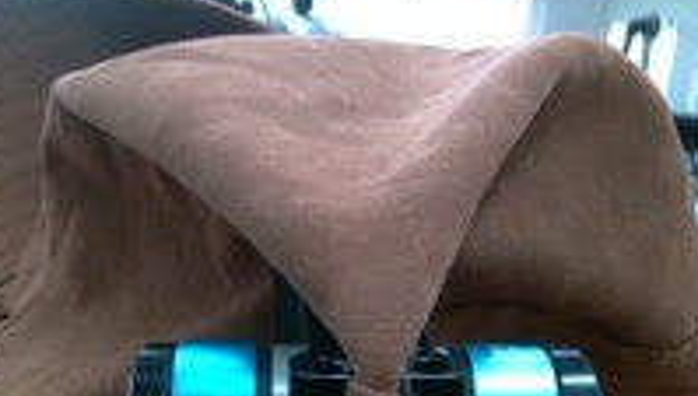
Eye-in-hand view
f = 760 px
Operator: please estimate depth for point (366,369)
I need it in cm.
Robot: 8.2 centimetres
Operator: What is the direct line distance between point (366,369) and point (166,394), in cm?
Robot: 2.3 centimetres
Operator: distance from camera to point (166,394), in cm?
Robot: 8.3 centimetres
